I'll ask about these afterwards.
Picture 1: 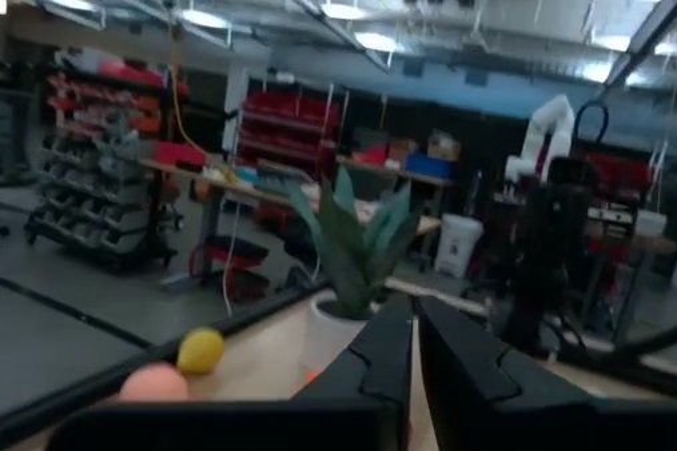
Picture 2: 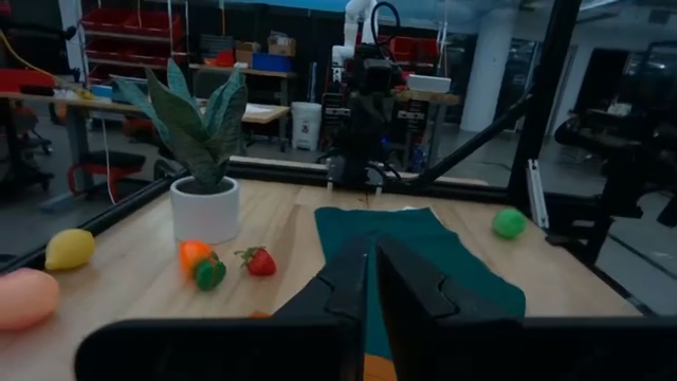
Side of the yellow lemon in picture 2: left.
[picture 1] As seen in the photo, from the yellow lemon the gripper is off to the right.
